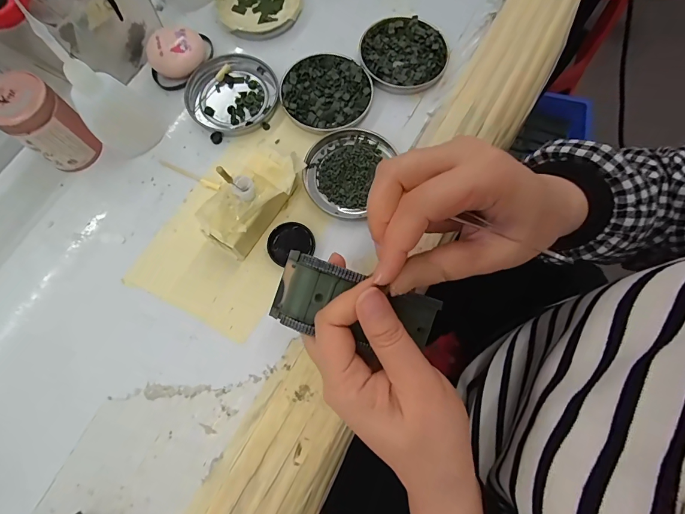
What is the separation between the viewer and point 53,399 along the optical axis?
0.25m

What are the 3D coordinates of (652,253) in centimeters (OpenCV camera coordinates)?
(25.6, -0.3, 30.4)

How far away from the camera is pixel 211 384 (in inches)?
9.96

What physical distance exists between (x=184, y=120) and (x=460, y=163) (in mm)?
248

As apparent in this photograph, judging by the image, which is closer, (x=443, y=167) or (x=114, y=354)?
(x=443, y=167)

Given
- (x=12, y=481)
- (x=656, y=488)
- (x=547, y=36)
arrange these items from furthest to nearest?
(x=547, y=36)
(x=12, y=481)
(x=656, y=488)

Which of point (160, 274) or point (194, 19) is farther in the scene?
point (194, 19)

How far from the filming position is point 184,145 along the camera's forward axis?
0.31 meters

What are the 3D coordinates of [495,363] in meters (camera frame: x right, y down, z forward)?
(0.147, 0.102, 0.350)

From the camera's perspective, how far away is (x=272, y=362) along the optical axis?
25.8cm

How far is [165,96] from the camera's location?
0.32 metres

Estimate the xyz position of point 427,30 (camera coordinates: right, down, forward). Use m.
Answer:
(0.077, -0.206, 0.330)

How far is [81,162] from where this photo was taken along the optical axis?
29.2 centimetres

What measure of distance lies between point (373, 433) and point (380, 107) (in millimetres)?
256

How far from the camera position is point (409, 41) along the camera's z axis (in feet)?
1.08

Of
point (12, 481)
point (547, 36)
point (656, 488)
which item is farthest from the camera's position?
point (547, 36)

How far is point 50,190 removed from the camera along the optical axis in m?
0.29

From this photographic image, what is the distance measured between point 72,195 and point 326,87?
233 mm

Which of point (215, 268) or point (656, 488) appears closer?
point (656, 488)

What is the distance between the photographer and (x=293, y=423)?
24.6cm

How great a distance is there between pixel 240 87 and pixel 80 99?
126 mm

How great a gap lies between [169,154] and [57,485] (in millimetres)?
251

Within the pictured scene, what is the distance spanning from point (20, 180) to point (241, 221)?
0.21 metres
